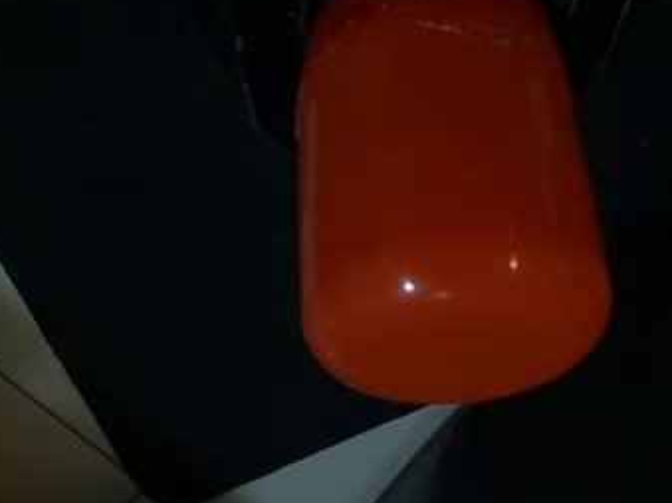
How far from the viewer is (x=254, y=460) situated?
81.4cm

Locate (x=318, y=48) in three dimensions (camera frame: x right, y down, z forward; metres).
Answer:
(-0.002, -0.019, 0.073)

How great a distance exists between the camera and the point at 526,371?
0.233ft

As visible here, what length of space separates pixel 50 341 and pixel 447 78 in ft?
2.53

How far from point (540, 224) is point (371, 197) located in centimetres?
1.4

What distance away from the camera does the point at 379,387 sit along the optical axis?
7.5 cm

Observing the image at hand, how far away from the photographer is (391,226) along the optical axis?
6.4cm

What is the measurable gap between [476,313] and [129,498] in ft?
2.77

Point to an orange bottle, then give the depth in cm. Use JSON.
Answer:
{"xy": [454, 187], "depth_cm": 6.4}

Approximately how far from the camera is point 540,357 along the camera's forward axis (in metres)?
0.07

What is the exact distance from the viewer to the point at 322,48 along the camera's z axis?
0.07 metres

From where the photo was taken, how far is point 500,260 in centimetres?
6.3

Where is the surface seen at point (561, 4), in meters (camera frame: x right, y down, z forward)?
(0.021, -0.023, 0.073)

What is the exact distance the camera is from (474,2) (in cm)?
6.9
